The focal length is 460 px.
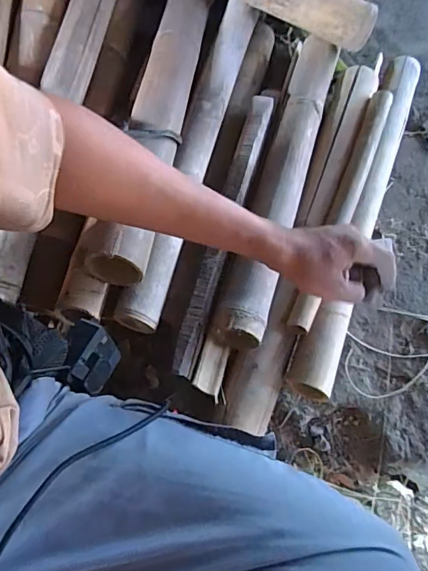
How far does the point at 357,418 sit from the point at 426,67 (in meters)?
0.718

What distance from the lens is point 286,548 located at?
14.71 inches

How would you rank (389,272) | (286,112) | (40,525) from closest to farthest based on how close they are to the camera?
(40,525)
(389,272)
(286,112)

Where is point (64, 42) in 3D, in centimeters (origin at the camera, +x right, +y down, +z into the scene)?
(-21.4, -34.7, 65.6)

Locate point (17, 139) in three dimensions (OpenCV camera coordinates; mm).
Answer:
(-111, -82, 257)

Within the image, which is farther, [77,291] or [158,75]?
[158,75]

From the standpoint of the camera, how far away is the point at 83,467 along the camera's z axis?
39.3cm

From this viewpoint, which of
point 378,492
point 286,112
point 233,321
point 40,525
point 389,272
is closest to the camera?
point 40,525

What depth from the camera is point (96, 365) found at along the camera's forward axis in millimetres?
501

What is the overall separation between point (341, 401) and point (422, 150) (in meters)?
0.493

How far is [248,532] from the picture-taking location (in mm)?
377

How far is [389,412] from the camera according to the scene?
671 mm

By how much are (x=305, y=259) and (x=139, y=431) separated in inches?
9.07

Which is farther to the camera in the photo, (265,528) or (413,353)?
(413,353)

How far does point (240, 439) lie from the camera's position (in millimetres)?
459

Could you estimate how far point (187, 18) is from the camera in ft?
2.445

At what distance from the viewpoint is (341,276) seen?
0.471 metres

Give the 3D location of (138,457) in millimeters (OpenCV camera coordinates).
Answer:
(-67, 153, 405)

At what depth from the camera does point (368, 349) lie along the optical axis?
702 mm

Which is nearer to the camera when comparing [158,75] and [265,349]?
[265,349]

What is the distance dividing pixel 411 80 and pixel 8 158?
0.811 meters

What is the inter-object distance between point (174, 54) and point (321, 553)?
675 millimetres

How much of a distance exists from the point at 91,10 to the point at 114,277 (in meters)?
0.391
